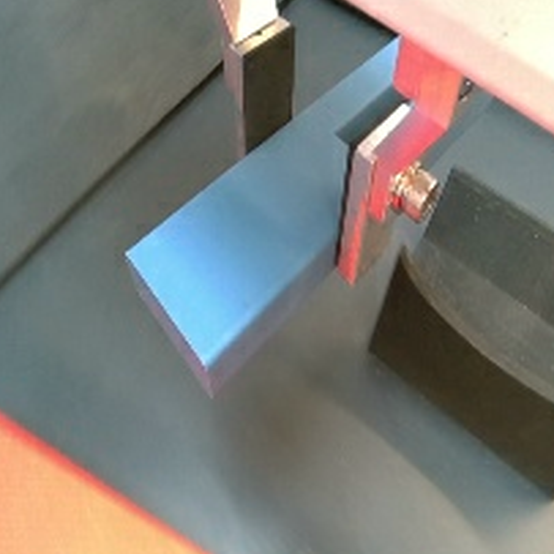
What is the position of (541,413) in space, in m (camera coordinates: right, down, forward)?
(0.127, 0.049, 0.200)

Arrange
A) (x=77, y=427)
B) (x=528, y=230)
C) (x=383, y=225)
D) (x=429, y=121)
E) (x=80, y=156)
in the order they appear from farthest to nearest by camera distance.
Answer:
(x=80, y=156), (x=528, y=230), (x=77, y=427), (x=383, y=225), (x=429, y=121)

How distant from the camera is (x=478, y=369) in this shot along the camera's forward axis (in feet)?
0.694

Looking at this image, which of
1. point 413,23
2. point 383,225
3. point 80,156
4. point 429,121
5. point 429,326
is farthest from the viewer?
point 80,156

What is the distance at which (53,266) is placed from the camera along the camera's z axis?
0.289 m

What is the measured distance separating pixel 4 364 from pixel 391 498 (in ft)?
0.774

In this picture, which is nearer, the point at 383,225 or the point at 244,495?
the point at 383,225

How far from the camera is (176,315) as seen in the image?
125 millimetres

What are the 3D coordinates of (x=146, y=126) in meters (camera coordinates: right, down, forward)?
(-0.101, -0.087, 0.333)

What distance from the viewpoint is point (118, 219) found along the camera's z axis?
307mm

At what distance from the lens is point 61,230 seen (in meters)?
0.302

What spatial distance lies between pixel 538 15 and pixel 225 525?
215 millimetres

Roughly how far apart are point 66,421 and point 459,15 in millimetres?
250

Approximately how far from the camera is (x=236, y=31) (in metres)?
0.140

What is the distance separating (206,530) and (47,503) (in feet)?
0.258

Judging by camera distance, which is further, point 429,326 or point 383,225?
point 429,326

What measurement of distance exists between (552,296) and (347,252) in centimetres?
19.8

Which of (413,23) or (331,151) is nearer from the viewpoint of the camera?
(413,23)

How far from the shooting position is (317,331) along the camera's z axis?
272mm

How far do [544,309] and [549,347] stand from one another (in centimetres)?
1.9

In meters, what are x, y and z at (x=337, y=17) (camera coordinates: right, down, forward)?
(0.058, -0.188, 0.415)

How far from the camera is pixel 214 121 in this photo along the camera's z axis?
13.80 inches

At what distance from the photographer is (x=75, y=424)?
0.244 metres
